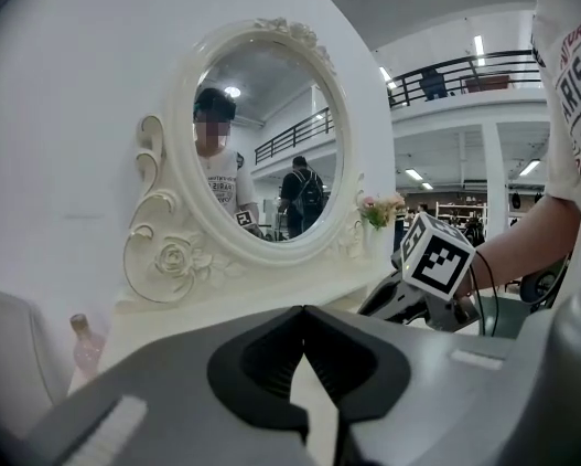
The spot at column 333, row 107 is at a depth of 19 in.
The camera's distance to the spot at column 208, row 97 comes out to 10 in.
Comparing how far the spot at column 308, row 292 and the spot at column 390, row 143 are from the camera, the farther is the spot at column 390, row 143.
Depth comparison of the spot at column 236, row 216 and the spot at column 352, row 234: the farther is the spot at column 352, row 234.
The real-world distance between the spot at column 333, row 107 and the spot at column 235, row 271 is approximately 23 in.
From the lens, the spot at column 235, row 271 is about 13 in away.
